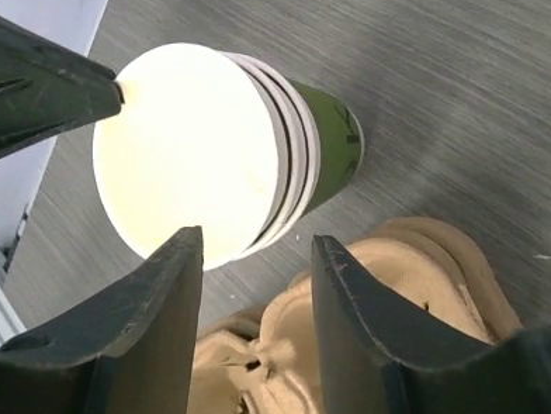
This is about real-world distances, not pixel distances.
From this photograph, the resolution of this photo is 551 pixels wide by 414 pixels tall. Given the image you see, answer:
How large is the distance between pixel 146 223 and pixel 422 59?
0.19 metres

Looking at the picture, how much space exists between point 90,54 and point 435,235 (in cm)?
38.9

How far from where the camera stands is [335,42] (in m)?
0.35

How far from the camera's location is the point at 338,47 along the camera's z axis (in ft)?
1.15

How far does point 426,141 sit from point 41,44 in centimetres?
21.0

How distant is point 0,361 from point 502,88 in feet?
0.97

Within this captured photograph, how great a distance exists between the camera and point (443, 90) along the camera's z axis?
0.31 meters

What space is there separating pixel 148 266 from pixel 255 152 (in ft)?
0.29

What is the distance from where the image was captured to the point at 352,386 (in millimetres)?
79

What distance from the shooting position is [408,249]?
0.764ft

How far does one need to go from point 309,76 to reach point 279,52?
0.03 metres

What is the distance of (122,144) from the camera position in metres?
0.23

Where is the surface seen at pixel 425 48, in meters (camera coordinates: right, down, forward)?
(0.087, -0.092, 0.316)

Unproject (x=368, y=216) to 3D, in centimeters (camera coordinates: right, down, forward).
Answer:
(5.7, 0.5, 33.9)

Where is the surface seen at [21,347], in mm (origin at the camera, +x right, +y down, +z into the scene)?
(-34, 19, 73)

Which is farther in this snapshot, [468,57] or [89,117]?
[468,57]

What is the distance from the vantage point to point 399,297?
3.88 inches

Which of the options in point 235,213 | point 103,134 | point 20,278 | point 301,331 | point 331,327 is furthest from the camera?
point 20,278

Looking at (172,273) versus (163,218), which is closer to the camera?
(172,273)

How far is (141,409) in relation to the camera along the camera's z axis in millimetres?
76

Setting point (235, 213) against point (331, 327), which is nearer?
point (331, 327)

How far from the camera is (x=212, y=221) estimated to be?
208 mm

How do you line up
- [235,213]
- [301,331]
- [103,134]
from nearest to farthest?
[235,213], [103,134], [301,331]
